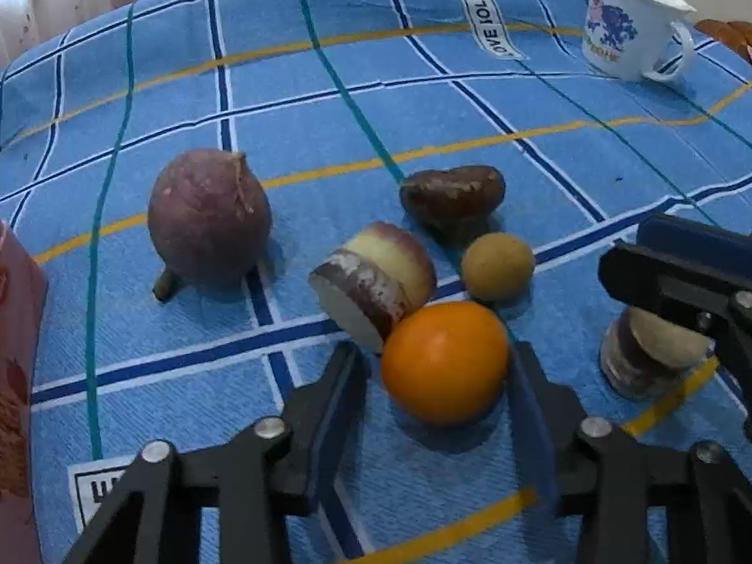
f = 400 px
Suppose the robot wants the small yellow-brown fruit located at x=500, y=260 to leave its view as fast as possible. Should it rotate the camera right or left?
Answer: left
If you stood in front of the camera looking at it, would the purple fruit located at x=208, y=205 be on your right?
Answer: yes
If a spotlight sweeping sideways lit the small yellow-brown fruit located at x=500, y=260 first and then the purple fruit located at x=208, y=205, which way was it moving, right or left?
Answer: left
